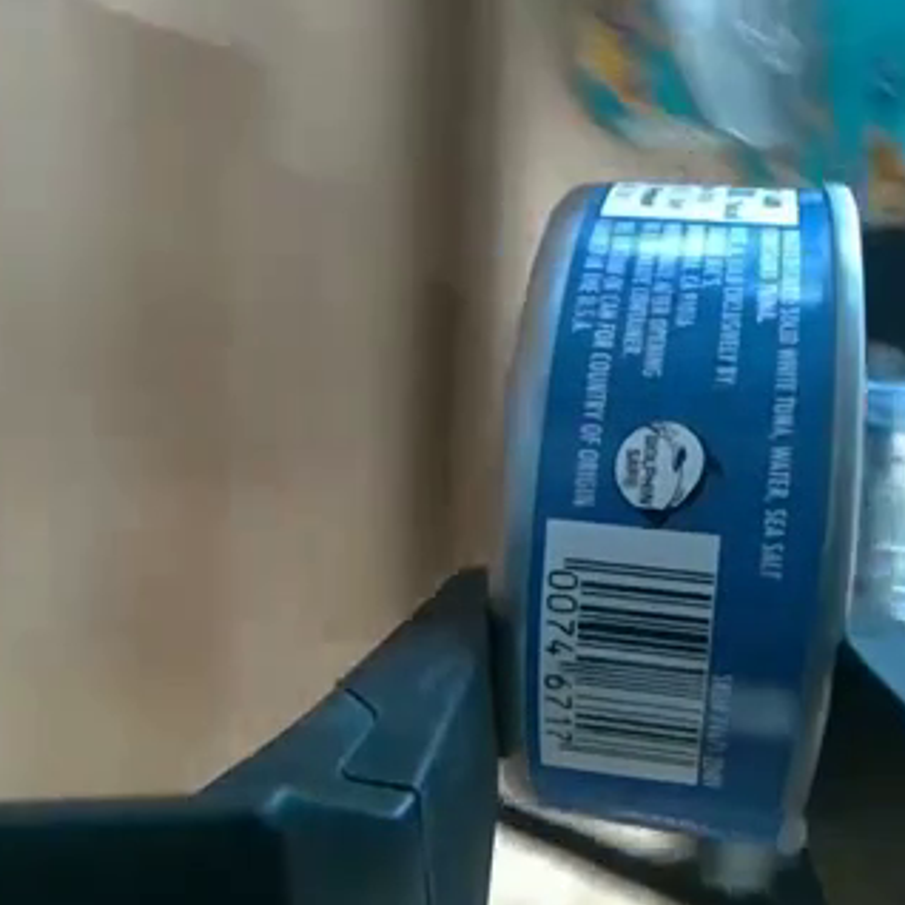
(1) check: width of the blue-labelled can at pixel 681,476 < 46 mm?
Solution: yep
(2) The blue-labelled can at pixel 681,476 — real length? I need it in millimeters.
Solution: 67
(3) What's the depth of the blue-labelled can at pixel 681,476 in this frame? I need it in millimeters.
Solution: 83
